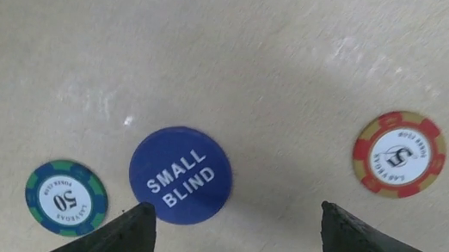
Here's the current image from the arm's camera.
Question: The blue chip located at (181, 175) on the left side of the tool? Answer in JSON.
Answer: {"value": true}

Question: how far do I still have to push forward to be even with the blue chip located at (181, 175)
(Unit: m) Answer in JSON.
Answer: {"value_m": 0.027}

